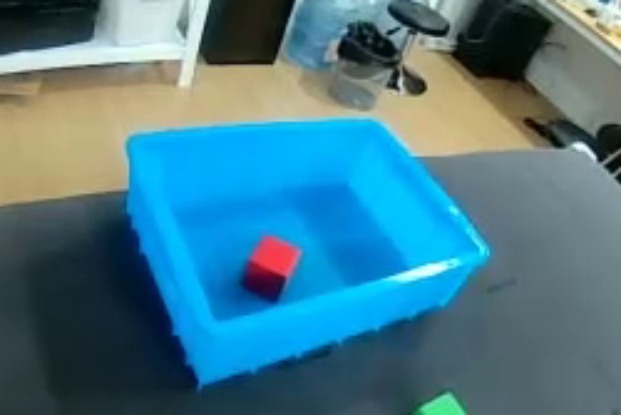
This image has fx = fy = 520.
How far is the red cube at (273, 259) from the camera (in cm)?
36.9
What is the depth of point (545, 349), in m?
0.443
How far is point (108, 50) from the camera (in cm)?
150.2
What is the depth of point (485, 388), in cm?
38.6
